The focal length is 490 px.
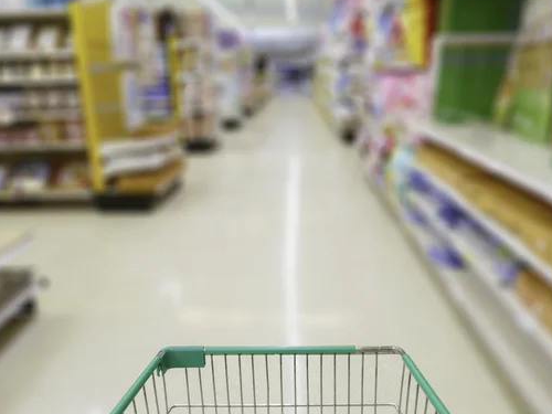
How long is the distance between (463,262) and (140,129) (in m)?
3.40

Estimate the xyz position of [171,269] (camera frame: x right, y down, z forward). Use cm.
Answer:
(-72, 44, 342)

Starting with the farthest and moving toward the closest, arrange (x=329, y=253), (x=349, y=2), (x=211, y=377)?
(x=349, y=2), (x=329, y=253), (x=211, y=377)

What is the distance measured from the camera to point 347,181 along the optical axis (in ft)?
19.7

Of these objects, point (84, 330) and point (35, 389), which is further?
point (84, 330)

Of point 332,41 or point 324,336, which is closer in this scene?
point 324,336

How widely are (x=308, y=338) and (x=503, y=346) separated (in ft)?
2.97

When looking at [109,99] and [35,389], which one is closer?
[35,389]

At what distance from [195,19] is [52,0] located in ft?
11.6

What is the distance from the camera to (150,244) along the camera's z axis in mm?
3914

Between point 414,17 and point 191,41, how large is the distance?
471 cm

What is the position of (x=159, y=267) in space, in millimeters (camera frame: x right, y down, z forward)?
(-816, 425, 3456)

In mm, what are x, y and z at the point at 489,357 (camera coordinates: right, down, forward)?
(1002, 705, 2313)

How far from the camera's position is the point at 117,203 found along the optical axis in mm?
4774

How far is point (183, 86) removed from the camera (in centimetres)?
782

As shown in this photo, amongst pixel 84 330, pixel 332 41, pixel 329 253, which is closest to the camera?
pixel 84 330

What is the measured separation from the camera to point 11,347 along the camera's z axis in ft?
8.20

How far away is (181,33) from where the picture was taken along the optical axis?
7.93m

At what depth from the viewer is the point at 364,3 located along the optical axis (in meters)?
6.66

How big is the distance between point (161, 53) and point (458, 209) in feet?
19.4

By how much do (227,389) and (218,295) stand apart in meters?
1.93

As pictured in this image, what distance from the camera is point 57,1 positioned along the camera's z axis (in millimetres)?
4625

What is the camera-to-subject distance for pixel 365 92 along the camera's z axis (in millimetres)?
6649
